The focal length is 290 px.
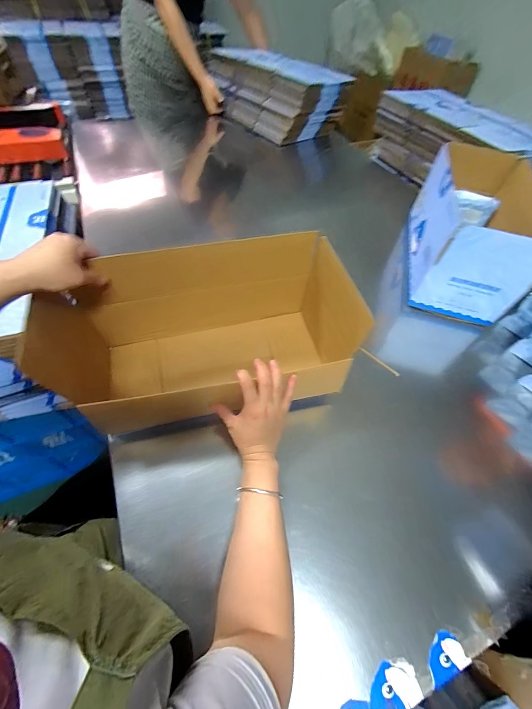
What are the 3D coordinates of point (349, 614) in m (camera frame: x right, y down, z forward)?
(0.111, 0.345, 0.381)

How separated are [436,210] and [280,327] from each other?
51.4cm

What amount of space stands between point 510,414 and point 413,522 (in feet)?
1.347

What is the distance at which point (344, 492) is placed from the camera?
1.560 feet

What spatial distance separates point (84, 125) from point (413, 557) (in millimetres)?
2090

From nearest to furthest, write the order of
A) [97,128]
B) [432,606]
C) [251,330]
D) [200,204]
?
1. [432,606]
2. [251,330]
3. [97,128]
4. [200,204]

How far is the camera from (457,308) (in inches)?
26.74

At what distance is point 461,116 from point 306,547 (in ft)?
5.118

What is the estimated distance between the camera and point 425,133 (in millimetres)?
1122

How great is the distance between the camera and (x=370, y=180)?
142.9 cm

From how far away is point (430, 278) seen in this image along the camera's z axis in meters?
0.645

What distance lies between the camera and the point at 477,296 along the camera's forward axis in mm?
642

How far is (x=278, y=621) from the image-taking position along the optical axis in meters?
0.303

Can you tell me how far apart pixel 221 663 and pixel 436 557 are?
1.129ft

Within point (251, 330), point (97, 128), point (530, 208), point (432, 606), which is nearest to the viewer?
point (432, 606)

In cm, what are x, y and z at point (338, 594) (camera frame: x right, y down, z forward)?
(10.0, 33.0, 39.4)

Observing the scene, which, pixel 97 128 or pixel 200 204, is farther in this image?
pixel 200 204

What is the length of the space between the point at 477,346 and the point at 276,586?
812 millimetres

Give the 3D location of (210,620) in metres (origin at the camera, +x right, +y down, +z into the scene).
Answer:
(-0.068, 0.325, 0.351)

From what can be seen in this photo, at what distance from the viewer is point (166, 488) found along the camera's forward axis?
1.493 feet

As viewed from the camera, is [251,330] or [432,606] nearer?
[432,606]

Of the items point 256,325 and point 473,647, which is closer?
point 473,647

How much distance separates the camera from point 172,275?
484 millimetres
